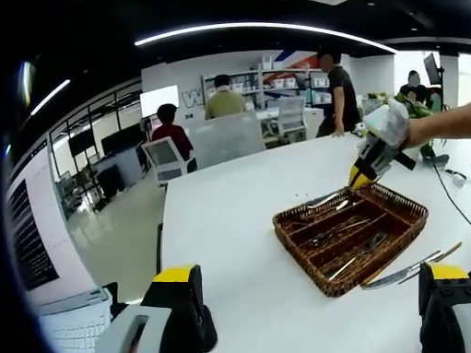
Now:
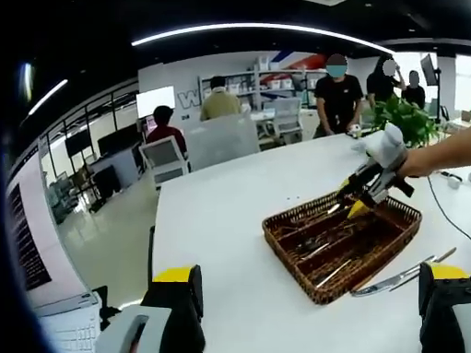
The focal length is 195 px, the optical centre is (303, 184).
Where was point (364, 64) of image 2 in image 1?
[366, 63]
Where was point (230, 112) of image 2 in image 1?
[235, 111]
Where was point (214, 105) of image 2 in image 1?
[218, 104]
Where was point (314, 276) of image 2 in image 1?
[325, 270]
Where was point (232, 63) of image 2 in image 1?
[236, 62]
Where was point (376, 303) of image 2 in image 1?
[386, 296]
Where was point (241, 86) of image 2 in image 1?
[245, 85]
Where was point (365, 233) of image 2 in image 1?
[374, 228]
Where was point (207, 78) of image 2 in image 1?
[211, 78]
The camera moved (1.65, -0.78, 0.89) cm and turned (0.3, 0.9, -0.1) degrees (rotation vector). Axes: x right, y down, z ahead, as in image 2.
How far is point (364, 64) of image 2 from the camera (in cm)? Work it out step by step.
In image 1: (366, 63)
Lens distortion: too large to triangulate
Depth ≈ 515.0 cm
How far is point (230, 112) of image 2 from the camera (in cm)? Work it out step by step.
In image 1: (235, 111)
Lens distortion: too large to triangulate
Depth ≈ 205.3 cm
